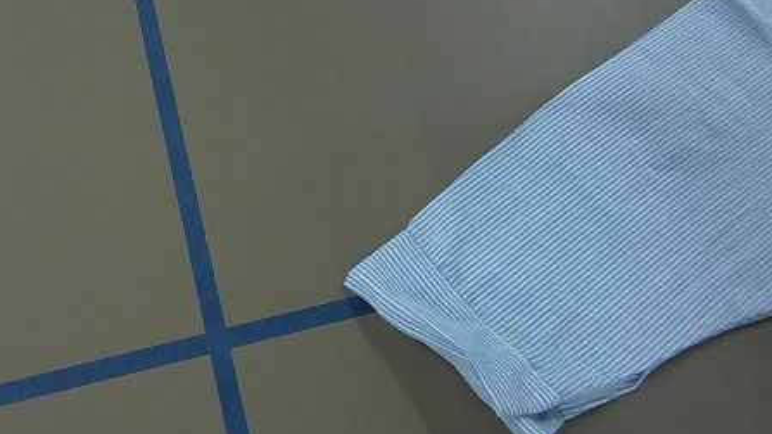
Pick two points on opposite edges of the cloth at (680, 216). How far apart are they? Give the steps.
True size ≈ 14.8 cm
Edge pixels: (582, 78), (754, 320)
Size in the image = √((754 − 582)² + (320 − 78)²) = 297 px
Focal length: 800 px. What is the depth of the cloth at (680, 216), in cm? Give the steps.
Distance from the camera = focal length × true size / size in the image = 800 × 14.8 / 297 = 39.9 cm
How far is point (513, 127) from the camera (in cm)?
43.2
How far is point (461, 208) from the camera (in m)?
0.412
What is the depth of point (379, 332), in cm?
38.9
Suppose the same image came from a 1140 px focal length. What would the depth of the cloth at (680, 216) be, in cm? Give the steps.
Distance from the camera = focal length × true size / size in the image = 1140 × 14.8 / 297 = 56.8 cm
